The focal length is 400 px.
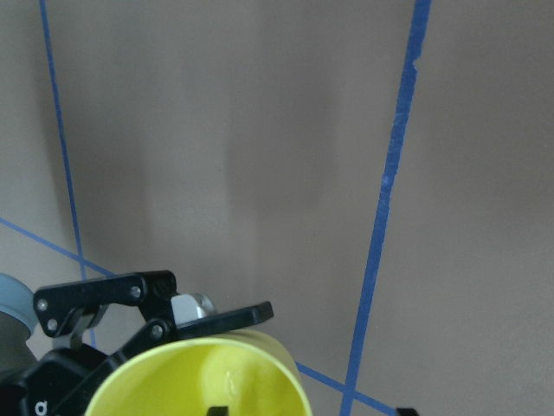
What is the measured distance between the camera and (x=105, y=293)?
198mm

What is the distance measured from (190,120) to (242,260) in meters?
0.140

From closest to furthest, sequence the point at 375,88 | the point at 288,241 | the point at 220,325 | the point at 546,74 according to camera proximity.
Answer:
the point at 220,325 < the point at 546,74 < the point at 375,88 < the point at 288,241

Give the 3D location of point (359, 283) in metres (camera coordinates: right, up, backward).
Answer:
(0.067, -0.063, -0.326)

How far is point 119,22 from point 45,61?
13.4 cm

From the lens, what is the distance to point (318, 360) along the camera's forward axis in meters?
0.377

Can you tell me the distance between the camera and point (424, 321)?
1.009ft

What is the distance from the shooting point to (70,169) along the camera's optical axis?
1.584 feet

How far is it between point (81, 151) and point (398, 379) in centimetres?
40.7

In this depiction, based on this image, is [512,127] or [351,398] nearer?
[512,127]

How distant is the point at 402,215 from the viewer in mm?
289

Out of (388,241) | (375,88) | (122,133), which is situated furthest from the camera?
(122,133)

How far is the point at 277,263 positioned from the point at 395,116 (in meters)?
0.167

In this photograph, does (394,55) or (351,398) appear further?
(351,398)

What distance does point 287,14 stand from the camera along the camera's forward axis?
28.4cm

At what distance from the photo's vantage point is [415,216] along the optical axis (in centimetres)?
28.4

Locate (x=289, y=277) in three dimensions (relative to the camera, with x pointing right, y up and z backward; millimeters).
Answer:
(11, -65, -362)

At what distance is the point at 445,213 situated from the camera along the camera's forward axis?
0.897ft

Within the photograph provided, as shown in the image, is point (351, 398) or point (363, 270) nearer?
point (363, 270)

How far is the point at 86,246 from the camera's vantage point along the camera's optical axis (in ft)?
1.709

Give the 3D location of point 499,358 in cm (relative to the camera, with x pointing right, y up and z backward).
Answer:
(16.0, -10.9, -28.6)

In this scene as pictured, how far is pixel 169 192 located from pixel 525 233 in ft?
1.017

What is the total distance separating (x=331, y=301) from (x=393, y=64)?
197mm
